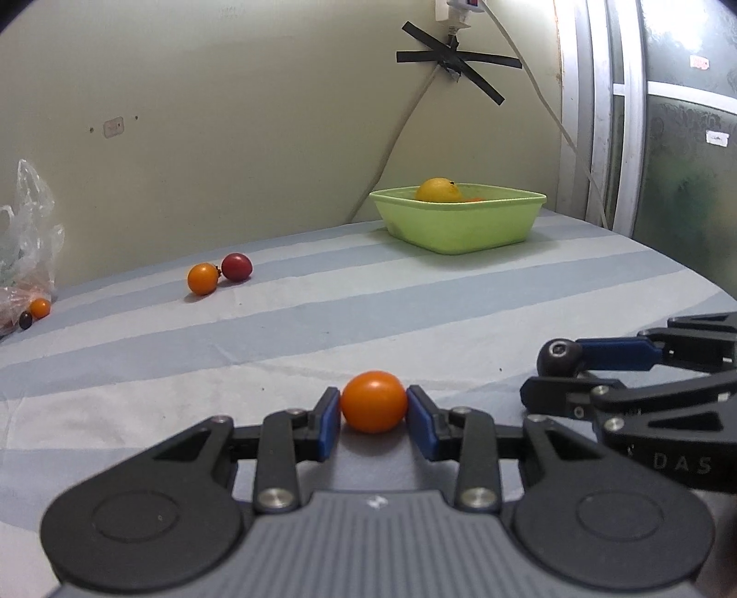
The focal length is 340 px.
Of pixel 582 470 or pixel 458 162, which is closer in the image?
pixel 582 470

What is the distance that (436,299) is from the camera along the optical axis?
26.0cm

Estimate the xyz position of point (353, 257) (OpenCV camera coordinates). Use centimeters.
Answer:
(-2.5, -6.0, 34.8)

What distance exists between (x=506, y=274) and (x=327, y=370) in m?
0.187

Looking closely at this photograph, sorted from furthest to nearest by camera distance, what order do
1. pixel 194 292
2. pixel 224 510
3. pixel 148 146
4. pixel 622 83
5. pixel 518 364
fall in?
pixel 622 83
pixel 148 146
pixel 194 292
pixel 518 364
pixel 224 510

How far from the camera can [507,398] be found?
0.554 ft

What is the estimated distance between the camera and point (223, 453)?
77 millimetres

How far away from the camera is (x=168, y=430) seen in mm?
155

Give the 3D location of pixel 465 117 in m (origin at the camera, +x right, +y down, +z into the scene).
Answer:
(0.140, -0.319, 0.471)

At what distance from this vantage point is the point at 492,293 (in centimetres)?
26.4

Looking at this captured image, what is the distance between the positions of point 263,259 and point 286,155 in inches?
6.54

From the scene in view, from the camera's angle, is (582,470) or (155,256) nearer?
(582,470)

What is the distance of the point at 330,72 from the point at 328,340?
15.33 inches

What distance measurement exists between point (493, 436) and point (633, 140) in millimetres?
575

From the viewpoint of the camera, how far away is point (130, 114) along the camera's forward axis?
317 millimetres

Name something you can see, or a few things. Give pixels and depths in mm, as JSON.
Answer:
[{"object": "orange cherry tomato", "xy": [373, 401], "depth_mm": 143}, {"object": "dark fruit", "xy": [558, 356], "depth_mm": 159}]

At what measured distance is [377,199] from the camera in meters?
0.387

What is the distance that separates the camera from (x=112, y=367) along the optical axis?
201mm
